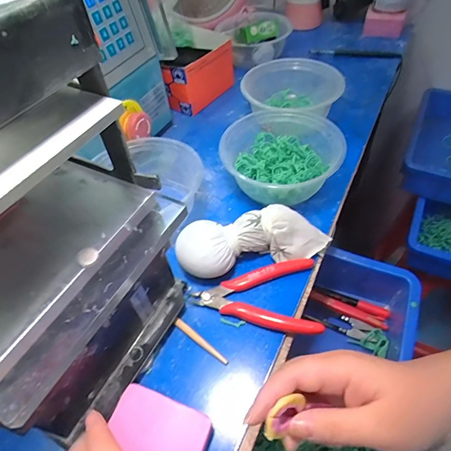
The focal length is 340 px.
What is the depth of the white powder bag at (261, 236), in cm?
34.4
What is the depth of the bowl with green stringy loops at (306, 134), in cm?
40.5
